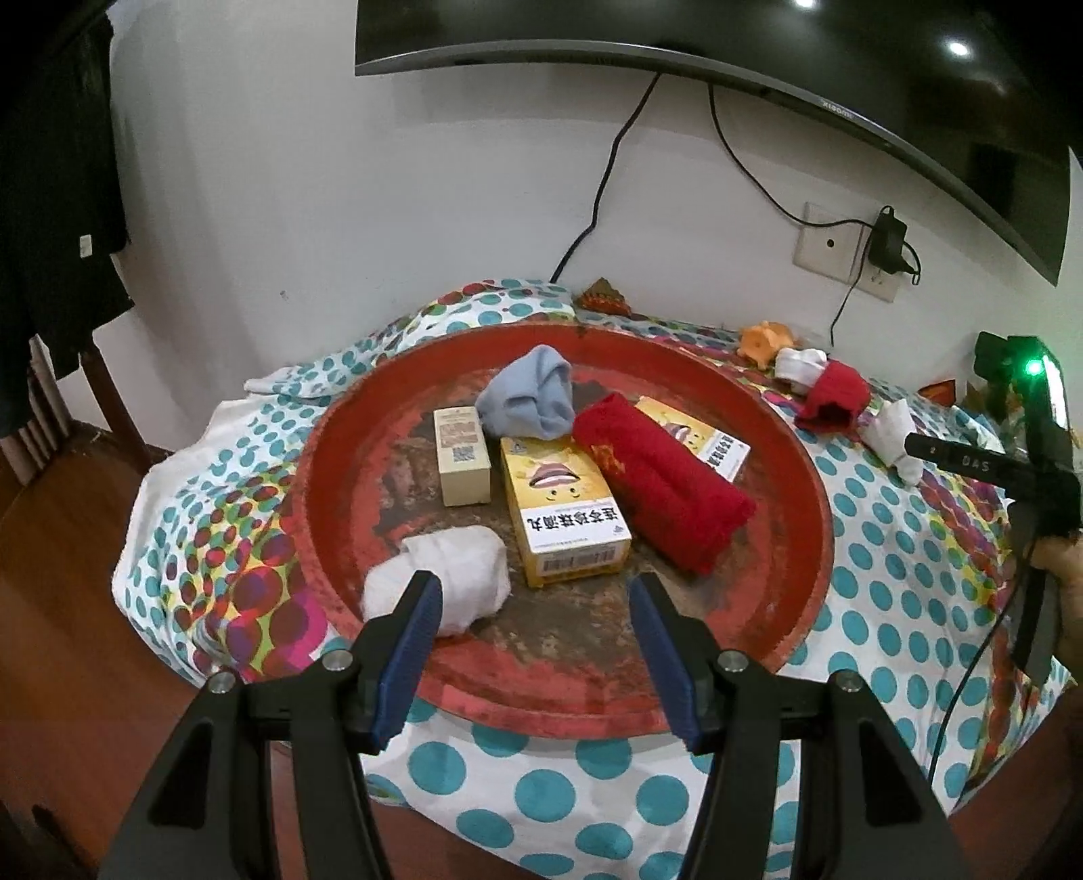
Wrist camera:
From the camera's view, to reach the orange toy, which way must the beige box at (x=462, y=464) travel horizontally? -> Right
For the grey-blue sock roll at (x=532, y=392), the stationary target, which direction must the round red tray at (x=778, y=541) be moved horizontally in the image? -> Left
Express, in the camera's frame, the shift needed to bring the orange toy at (x=765, y=338) to the location of the yellow box at (x=561, y=514): left/right, up/down, forward/back. -> 23.6 cm to the left, 16.2 cm down, 17.9 cm back
Does the beige box at (x=462, y=464) have a width below 1.8 cm? Return a boolean. -> False
The spot occupied by the orange toy at (x=765, y=338) is where the white sock roll at (x=468, y=568) needs to end up; what move in the camera's left/right, up/down and forward/back directions gets it there? -> 27.8 cm to the right, 18.3 cm up, 20.9 cm forward
